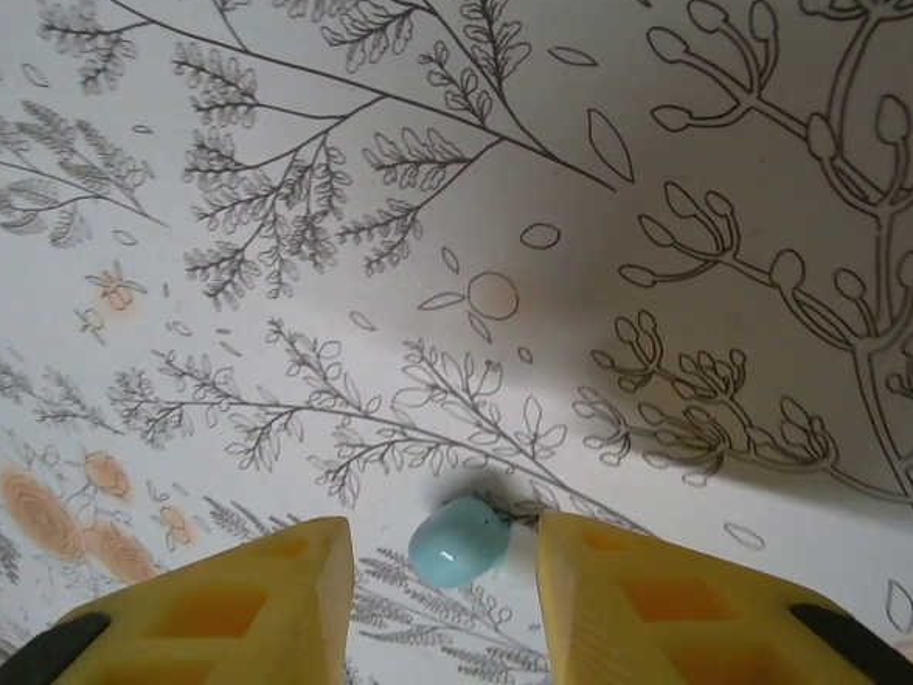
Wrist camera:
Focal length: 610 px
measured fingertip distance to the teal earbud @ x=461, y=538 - 24 millimetres
